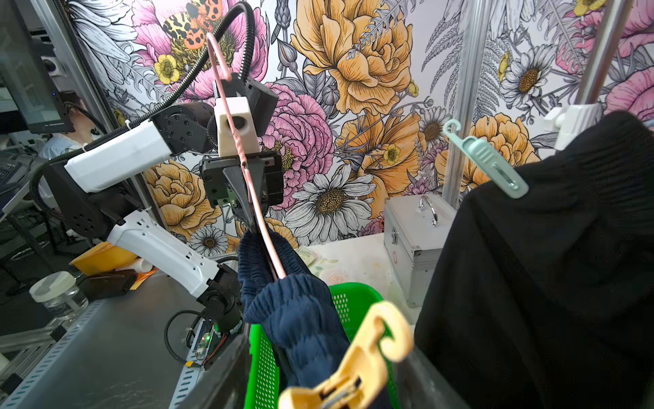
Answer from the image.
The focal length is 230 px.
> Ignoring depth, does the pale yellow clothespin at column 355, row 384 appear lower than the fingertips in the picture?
Yes.
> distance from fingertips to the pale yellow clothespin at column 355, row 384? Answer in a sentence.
The pale yellow clothespin at column 355, row 384 is 1.8 cm away.
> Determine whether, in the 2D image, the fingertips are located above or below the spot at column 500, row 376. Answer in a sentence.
In the 2D image, the fingertips are above the spot at column 500, row 376.
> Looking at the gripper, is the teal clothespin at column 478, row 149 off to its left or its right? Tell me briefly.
For the teal clothespin at column 478, row 149, it's right.
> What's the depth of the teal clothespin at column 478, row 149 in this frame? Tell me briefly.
It's roughly 17.0 cm from the lens.
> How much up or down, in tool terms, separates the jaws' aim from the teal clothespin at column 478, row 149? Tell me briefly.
5.2 cm up relative to the gripper axis.
